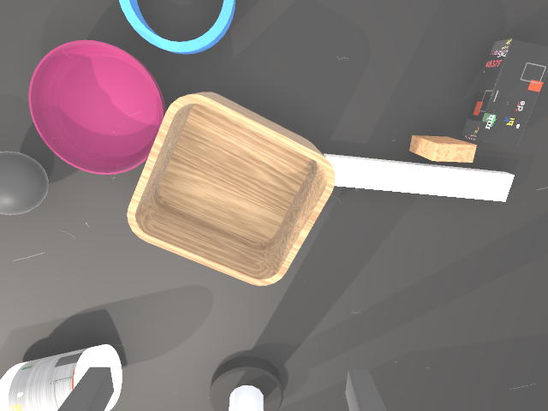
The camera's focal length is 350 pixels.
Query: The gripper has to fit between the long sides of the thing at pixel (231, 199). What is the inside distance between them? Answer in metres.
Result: 0.112 m
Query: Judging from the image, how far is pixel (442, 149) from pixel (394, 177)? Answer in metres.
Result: 0.056 m
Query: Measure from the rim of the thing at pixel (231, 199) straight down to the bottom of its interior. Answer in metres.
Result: 0.074 m
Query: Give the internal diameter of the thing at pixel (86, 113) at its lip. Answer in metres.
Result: 0.105 m
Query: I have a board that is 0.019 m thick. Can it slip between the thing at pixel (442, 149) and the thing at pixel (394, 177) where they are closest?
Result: no
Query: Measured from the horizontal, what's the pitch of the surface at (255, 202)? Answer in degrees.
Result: 0 degrees
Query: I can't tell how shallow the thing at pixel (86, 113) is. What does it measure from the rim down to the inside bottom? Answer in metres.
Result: 0.027 m
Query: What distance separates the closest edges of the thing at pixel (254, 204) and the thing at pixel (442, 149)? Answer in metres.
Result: 0.092 m
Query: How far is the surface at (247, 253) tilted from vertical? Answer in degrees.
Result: 0 degrees
